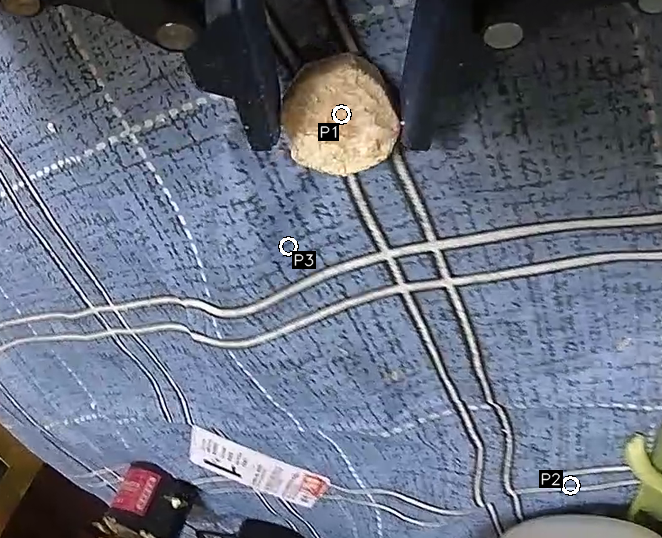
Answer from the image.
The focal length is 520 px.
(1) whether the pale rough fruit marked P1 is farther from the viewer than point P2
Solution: nope
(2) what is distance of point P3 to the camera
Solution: around 16.7 cm
